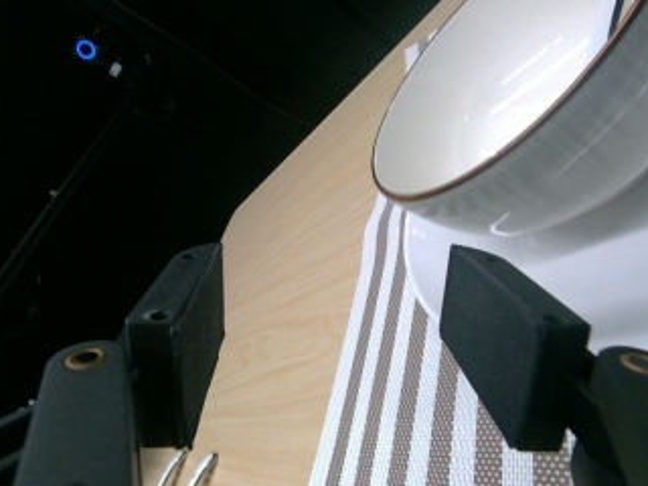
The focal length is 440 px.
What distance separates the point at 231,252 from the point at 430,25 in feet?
1.39

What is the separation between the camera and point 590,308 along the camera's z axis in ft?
0.49

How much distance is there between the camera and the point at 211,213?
1.50m

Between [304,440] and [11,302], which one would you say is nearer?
[304,440]

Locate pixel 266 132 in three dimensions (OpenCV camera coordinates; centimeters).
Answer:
(-21.9, -41.6, 164.6)

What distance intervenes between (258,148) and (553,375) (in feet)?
5.39

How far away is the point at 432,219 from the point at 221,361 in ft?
1.17

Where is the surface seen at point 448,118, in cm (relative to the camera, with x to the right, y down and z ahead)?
(5.6, -5.6, 20.2)

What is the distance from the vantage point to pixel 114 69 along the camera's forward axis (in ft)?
4.53

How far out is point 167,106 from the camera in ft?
4.84

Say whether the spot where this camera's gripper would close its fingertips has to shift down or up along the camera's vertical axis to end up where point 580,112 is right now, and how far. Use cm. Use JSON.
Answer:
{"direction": "up", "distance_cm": 3.9}

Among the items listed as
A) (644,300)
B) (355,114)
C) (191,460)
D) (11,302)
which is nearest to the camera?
(644,300)

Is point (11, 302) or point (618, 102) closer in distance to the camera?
point (618, 102)

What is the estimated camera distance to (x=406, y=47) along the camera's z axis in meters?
0.47

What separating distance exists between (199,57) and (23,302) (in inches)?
38.30

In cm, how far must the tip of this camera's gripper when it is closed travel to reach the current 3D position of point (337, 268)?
22.9

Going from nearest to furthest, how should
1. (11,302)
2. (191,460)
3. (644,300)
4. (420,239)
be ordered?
(644,300)
(420,239)
(191,460)
(11,302)

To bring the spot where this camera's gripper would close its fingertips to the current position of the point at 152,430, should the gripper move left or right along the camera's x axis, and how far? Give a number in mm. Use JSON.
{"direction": "left", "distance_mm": 30}

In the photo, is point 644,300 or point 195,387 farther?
point 644,300

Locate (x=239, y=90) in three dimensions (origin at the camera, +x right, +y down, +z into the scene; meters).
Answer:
(-0.306, -0.555, 1.576)

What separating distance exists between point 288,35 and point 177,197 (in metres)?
0.66

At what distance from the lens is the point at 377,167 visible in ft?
0.61

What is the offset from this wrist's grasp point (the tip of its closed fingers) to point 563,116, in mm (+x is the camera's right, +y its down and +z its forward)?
(59, -38, 1)

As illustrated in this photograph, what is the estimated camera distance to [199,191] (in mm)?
1488

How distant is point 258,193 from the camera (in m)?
0.75

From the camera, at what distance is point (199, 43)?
148.8 centimetres

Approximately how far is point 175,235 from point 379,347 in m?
1.26
